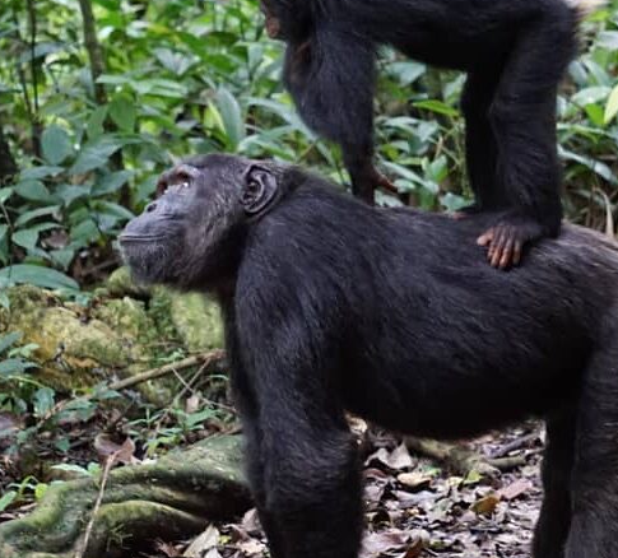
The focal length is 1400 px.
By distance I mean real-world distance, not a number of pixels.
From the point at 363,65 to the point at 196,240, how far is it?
121 cm

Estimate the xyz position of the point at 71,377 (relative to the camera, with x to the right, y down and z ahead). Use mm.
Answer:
(-1398, 582, 8330)

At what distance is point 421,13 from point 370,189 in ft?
2.78

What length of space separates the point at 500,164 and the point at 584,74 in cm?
431

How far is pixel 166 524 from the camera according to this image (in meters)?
7.02

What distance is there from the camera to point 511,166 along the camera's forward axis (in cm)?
592

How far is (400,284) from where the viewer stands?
5547 millimetres

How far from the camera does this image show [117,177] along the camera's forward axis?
919 centimetres

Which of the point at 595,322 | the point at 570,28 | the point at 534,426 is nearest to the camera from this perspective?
the point at 595,322

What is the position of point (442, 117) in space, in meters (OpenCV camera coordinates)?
(0.98, -1.18, 10.25)

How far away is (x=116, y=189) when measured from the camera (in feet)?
30.3

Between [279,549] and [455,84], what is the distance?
4.91 meters

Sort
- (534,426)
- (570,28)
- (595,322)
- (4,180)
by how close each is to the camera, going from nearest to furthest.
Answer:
(595,322), (570,28), (534,426), (4,180)

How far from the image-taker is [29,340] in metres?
8.34

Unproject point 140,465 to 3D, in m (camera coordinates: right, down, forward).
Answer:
(-0.86, 0.95, 7.22)

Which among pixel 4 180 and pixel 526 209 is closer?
pixel 526 209

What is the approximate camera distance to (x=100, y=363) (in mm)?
8394

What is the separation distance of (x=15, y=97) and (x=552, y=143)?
611 centimetres

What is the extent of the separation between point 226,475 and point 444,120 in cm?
386

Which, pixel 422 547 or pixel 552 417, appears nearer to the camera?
pixel 552 417

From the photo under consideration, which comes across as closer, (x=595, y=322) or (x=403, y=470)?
(x=595, y=322)

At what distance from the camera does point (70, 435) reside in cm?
805

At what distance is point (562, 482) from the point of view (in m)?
5.70
